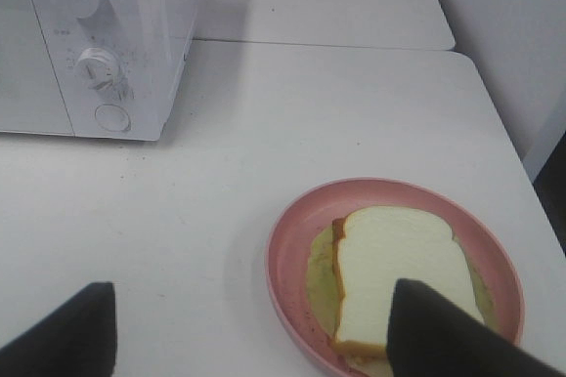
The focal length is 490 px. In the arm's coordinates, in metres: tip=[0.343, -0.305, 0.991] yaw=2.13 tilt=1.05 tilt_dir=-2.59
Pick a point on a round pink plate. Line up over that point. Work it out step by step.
Round pink plate: pixel (284, 257)
Spot straight below the gripper: below the image
Offset right in the image: about 0.042 m
Offset up in the image: about 0.177 m
Image right, in the arm's axes = (cos(yaw), sin(yaw)) = (cos(2.13), sin(2.13)) = (-0.531, 0.848)
Image up, in the arm's axes = (-sin(yaw), cos(yaw)) = (-0.848, -0.531)
Move = offset right * image right + offset up * image up = 0.042 * (-0.531, 0.848) + 0.177 * (-0.848, -0.531) = (-0.172, -0.058) m
New position = tip + move = (0.343, -0.305) + (-0.172, -0.058) = (0.171, -0.363) m
Length of the move = sqrt((-0.172)^2 + (-0.058)^2) = 0.182 m
Lined up before the move (within 0.02 m)? 0.182 >= 0.02, so no
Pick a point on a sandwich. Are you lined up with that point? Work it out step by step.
Sandwich: pixel (385, 268)
Spot straight below the gripper: below the image
Offset right in the image: about 0.116 m
Offset up in the image: about 0.142 m
Image right, in the arm's axes = (cos(yaw), sin(yaw)) = (cos(2.13), sin(2.13)) = (-0.531, 0.848)
Image up, in the arm's axes = (-sin(yaw), cos(yaw)) = (-0.848, -0.531)
Move = offset right * image right + offset up * image up = 0.116 * (-0.531, 0.848) + 0.142 * (-0.848, -0.531) = (-0.182, 0.023) m
New position = tip + move = (0.343, -0.305) + (-0.182, 0.023) = (0.161, -0.282) m
Length of the move = sqrt((-0.182)^2 + 0.023^2) = 0.183 m
Lined up (within 0.02 m)? 0.183 >= 0.02, so no
